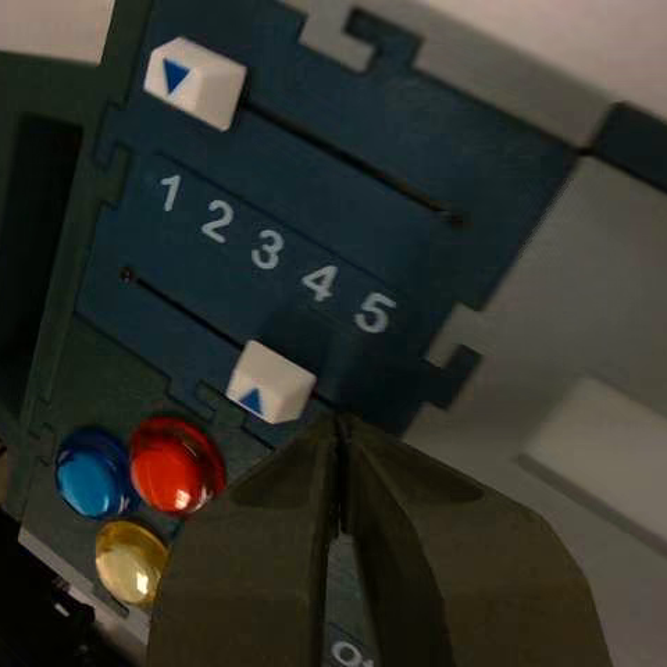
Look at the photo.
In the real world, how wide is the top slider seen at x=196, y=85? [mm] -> 20mm
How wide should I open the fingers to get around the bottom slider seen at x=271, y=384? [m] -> 0.020m
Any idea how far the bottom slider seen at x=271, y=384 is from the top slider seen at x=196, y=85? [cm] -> 6.8cm
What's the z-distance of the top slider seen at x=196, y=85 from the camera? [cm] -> 12.3cm
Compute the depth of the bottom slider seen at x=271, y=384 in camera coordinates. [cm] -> 14.0cm
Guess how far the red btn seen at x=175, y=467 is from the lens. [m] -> 0.169m
